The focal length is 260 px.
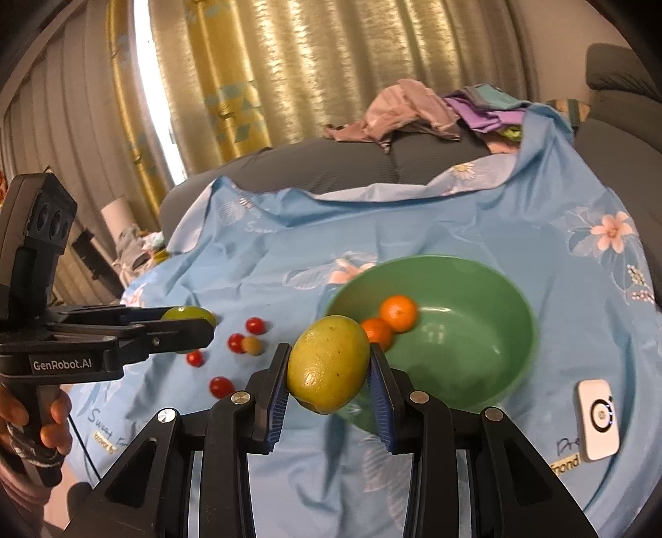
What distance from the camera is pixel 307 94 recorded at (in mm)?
843

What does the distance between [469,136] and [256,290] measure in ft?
2.136

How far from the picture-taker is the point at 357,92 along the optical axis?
2.650 ft

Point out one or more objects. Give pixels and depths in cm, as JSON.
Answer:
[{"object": "yellow mango", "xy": [327, 363], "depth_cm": 9.3}, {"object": "green bowl", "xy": [509, 360], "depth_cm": 19.7}]

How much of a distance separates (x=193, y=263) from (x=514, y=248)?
726mm

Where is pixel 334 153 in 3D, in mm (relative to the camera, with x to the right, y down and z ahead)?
(13, -344, 610)

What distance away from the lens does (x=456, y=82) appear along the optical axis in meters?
0.748

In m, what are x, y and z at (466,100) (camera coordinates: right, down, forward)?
(0.372, -0.500, 0.485)

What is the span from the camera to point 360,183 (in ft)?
2.001

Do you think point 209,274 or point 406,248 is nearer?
point 406,248

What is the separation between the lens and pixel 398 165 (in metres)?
0.588

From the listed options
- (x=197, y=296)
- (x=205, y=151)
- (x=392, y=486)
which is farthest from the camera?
(x=205, y=151)

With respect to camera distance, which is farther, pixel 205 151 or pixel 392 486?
pixel 205 151

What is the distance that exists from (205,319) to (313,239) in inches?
17.04

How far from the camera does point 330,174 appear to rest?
0.614 metres

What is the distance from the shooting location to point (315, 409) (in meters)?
0.092

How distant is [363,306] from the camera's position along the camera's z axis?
11.72 inches

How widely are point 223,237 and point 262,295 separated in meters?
0.302
